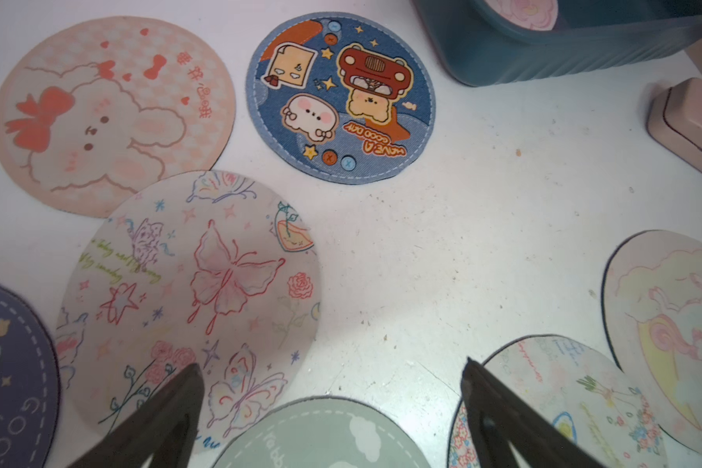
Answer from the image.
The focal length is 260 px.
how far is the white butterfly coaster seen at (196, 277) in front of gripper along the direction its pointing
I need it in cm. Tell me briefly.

Close to 9.5 cm.

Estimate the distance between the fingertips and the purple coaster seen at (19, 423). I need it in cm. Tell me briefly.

Looks like 20.5 cm.

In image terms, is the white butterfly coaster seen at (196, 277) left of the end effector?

Yep.

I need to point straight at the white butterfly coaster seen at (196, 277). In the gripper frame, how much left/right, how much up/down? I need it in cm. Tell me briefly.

Move 9.7 cm to the left and 2.8 cm down.

